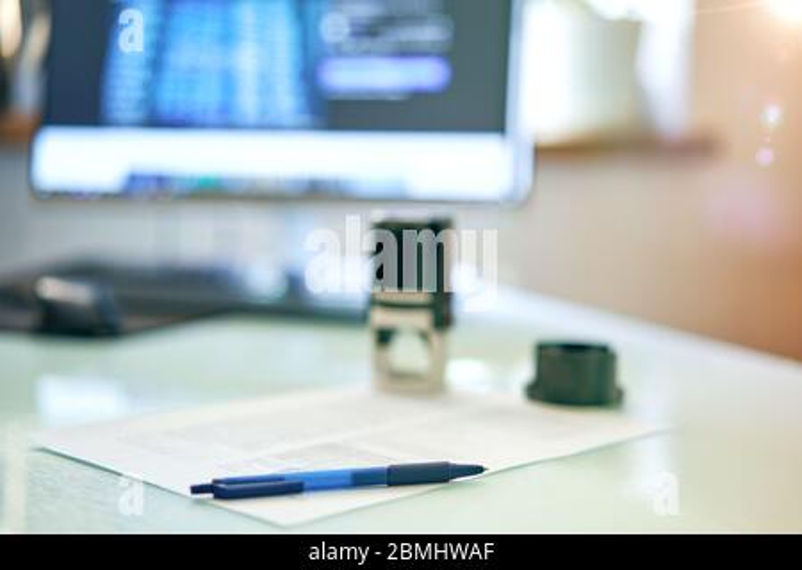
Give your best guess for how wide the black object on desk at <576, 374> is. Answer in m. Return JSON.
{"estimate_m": 0.048}
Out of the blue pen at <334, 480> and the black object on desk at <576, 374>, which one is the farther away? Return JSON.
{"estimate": "black object on desk"}
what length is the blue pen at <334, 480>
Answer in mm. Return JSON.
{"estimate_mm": 141}
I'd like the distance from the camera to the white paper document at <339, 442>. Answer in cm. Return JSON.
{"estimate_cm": 82.0}
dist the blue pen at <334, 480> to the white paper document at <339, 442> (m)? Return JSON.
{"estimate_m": 0.084}
